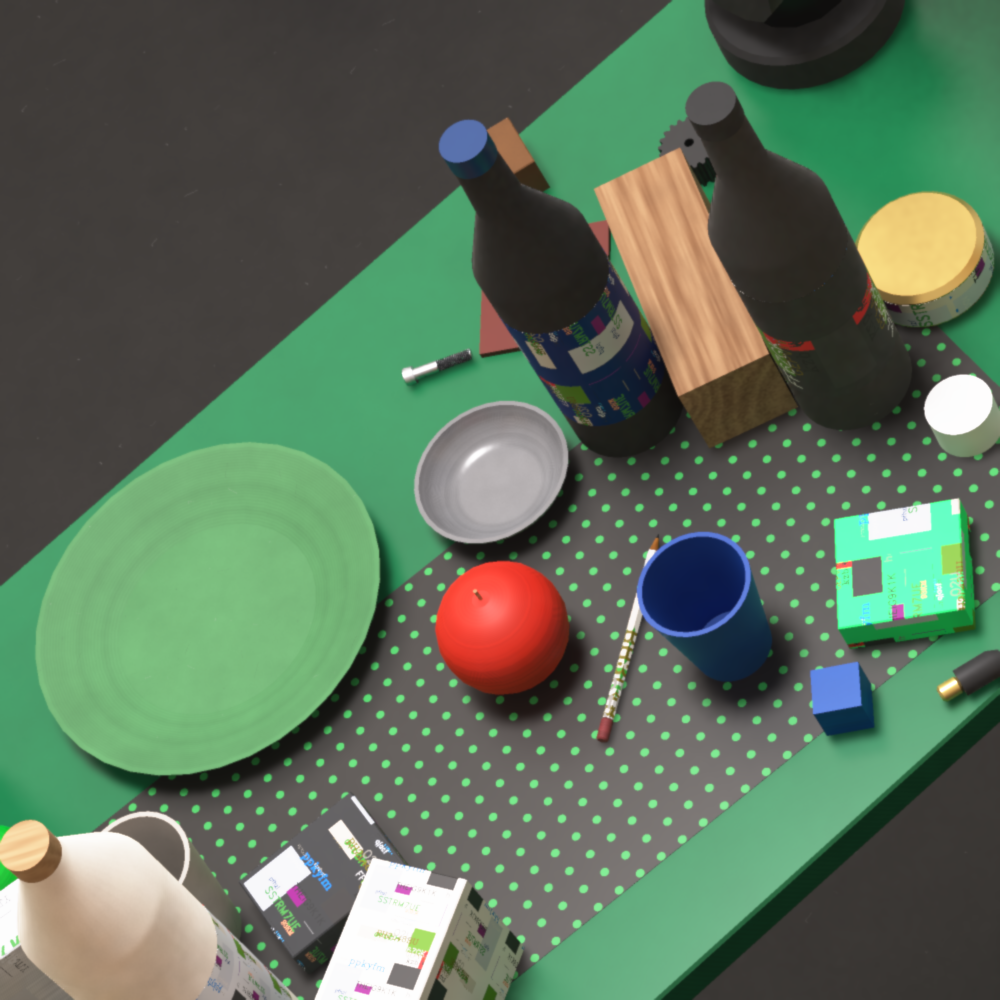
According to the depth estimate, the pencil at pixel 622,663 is 7.4 ft from the camera.
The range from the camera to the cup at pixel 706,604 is 7.4 ft.
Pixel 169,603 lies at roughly 7.9 ft from the camera.
